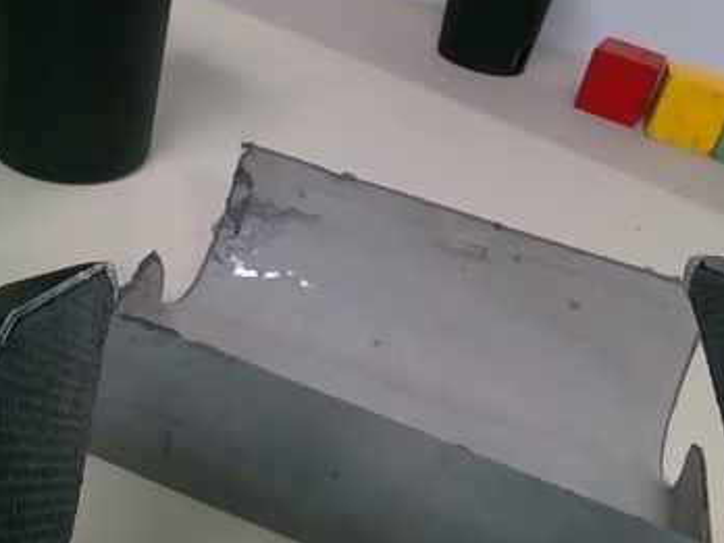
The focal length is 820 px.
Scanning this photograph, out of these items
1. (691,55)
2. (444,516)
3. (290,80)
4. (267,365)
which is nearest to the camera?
(444,516)

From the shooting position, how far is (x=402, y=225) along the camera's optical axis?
251mm

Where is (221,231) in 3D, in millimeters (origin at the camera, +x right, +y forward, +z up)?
(-44, 259, 13)

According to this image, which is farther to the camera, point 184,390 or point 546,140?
point 546,140

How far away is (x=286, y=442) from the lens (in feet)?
0.577

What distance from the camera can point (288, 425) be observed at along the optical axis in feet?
0.573

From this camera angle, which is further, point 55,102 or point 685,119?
point 685,119

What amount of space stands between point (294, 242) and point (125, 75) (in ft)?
0.278

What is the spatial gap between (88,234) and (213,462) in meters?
0.116

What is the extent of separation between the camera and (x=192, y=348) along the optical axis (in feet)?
0.567

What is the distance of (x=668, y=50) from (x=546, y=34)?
0.088 metres

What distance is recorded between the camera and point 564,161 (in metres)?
0.432

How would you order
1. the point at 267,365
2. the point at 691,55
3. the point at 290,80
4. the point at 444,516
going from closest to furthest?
the point at 444,516 < the point at 267,365 < the point at 290,80 < the point at 691,55

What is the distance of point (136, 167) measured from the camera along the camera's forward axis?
0.307 meters

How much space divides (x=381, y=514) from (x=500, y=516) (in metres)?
0.025

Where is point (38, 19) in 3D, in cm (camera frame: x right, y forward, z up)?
(-10.2, 25.0, 7.9)

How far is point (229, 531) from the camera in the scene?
184 mm

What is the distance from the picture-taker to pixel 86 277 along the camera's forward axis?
91 millimetres

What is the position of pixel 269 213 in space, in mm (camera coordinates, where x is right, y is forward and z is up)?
(-29, 257, 18)

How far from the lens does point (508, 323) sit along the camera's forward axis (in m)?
0.250

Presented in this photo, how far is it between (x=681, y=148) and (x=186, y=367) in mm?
406

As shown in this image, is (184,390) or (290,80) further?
(290,80)

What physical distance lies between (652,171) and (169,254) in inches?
11.33
